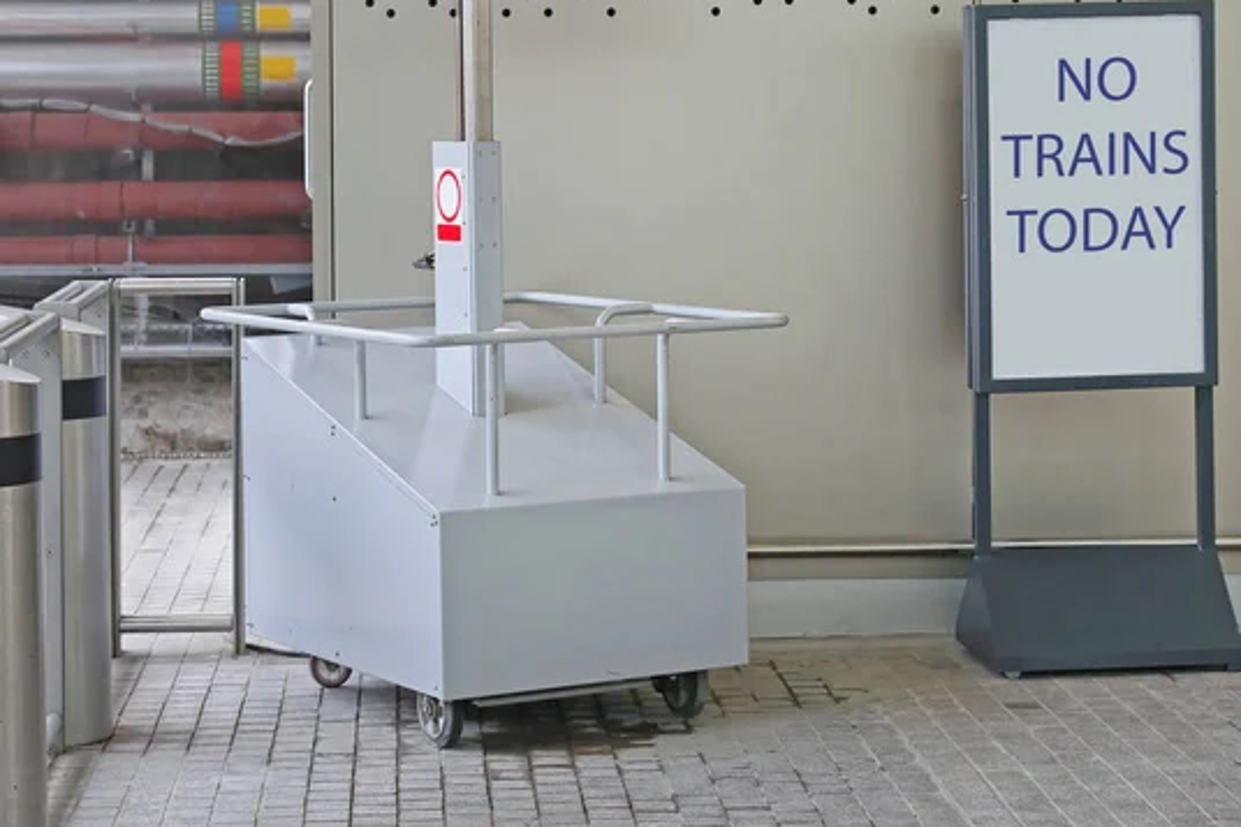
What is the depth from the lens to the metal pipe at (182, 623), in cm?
743.4
